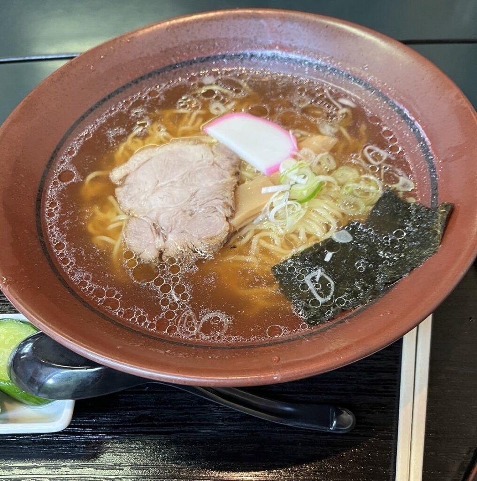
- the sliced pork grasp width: 0.066 m
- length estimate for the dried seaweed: 0.078 m
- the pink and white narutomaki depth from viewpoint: 0.318 m
